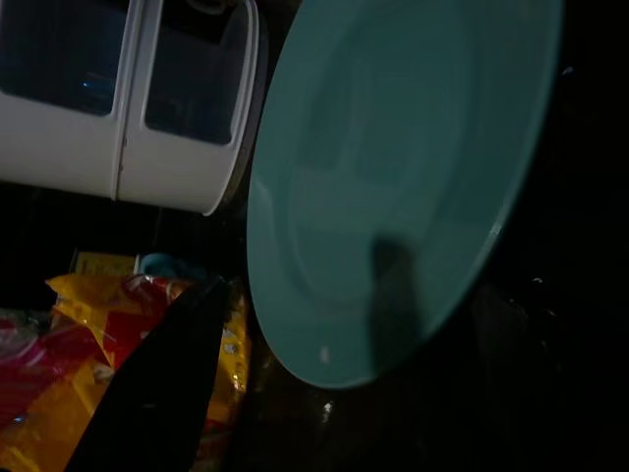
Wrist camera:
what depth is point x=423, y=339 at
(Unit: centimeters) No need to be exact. 10 cm
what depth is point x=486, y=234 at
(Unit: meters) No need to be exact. 0.09 m
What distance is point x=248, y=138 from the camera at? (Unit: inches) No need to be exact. 14 in
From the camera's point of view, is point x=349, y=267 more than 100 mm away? yep
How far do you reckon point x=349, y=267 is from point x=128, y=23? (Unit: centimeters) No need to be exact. 31 cm
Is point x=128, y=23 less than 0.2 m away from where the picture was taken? nope
